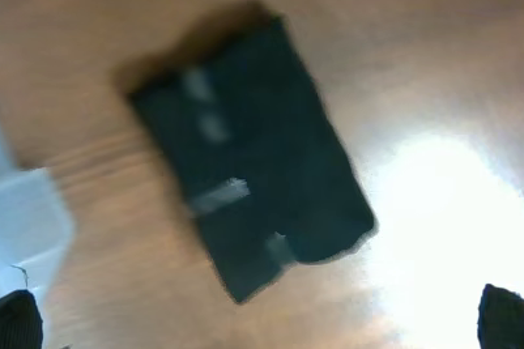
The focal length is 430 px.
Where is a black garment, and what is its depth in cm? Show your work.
Position in the image: (230, 114)
Endpoints: (185, 198), (330, 125)
Apparent span = √((330 - 185)² + (198 - 125)²) = 162 px
Physical span ≈ 12.3 cm
Distance = focal length · physical span / apparent span = 430 · 12.3 / 162 = 32.6 cm
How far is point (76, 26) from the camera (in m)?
0.32
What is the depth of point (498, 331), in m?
0.09
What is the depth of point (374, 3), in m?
0.33
